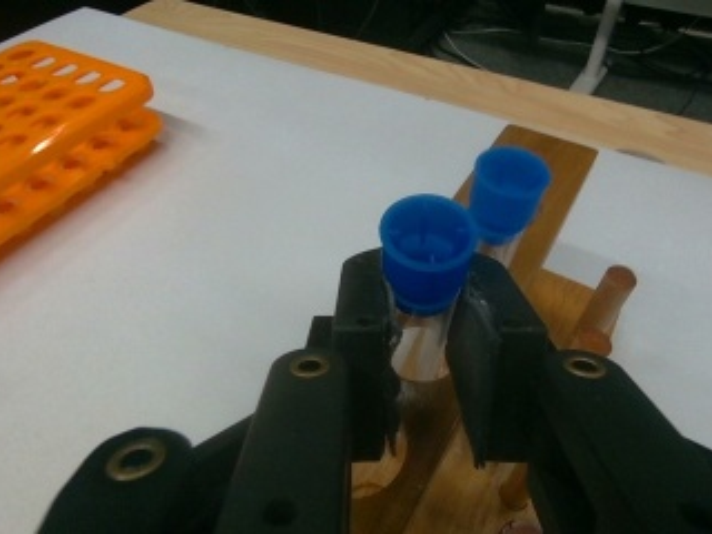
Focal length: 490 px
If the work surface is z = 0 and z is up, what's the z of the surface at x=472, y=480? 16 mm
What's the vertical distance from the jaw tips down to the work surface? 103 mm
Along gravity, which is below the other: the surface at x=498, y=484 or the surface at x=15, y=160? The surface at x=498, y=484
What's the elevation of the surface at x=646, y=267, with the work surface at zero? 0 mm
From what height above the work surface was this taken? 192 mm
